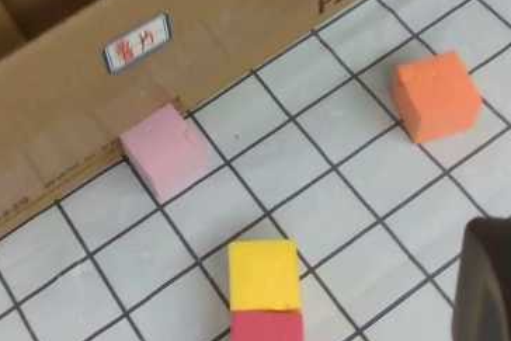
Input: What's the yellow block at (263, 264)'s width (millimeters)?
Output: 35 mm
